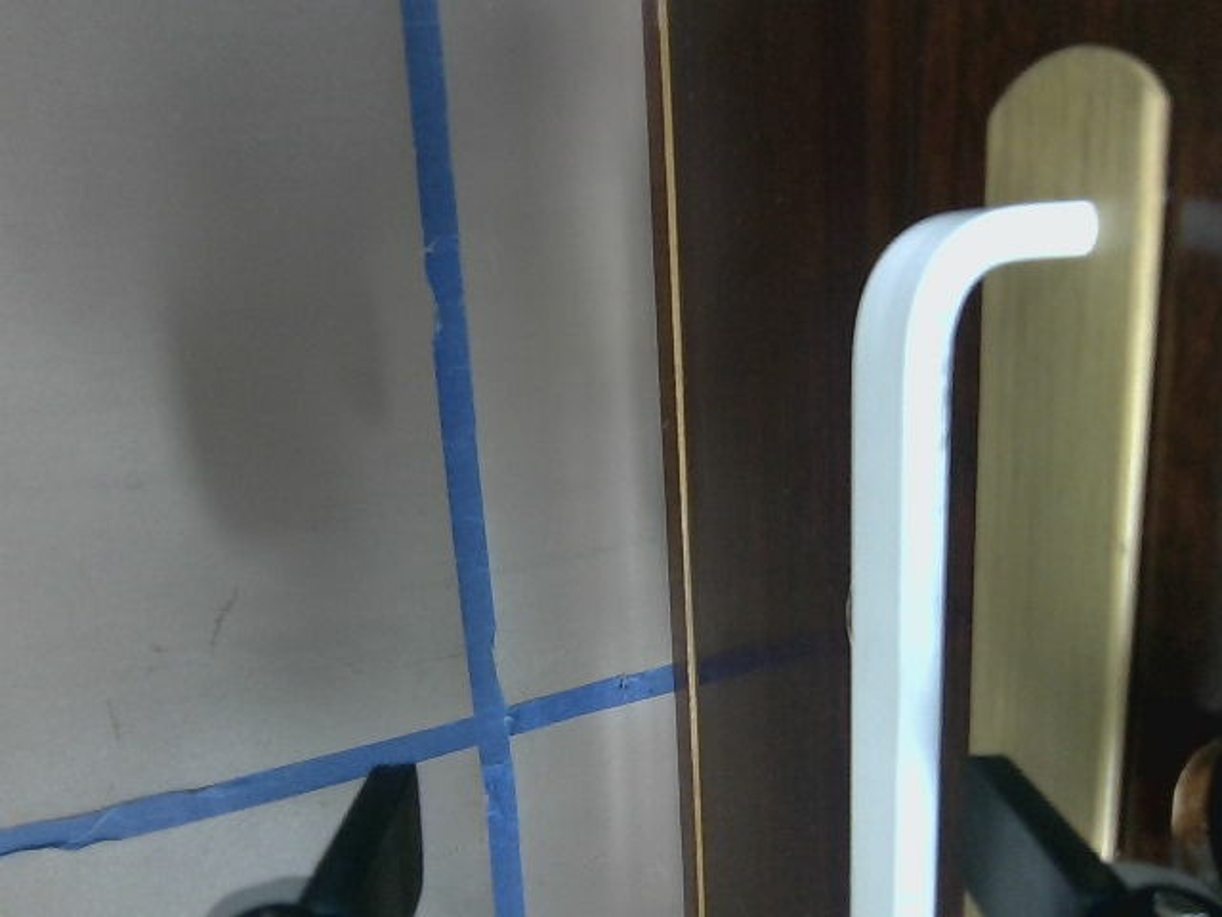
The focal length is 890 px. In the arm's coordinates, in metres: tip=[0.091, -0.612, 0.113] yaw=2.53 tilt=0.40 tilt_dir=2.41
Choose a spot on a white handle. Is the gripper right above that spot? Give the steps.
White handle: pixel (898, 575)
Spot straight below the gripper: (504, 593)
Error right in the picture ≈ 0.015 m
Error up in the picture ≈ 0.046 m
Picture right, in the arm's axes = (cos(yaw), sin(yaw)) = (cos(2.53), sin(2.53)) = (-0.819, 0.574)
Picture up, in the arm's axes = (-sin(yaw), cos(yaw)) = (-0.574, -0.819)
Move = error right · picture right + error up · picture up = 0.015 · (-0.819, 0.574) + 0.046 · (-0.574, -0.819) = (-0.039, -0.029) m
Goal = tip + move = (0.091, -0.612) + (-0.039, -0.029) = (0.052, -0.641) m
Length of the move = √((-0.039)² + (-0.029)²) = 0.049 m
Lined up (within 0.02 m)? 0.049 ≥ 0.02, so no
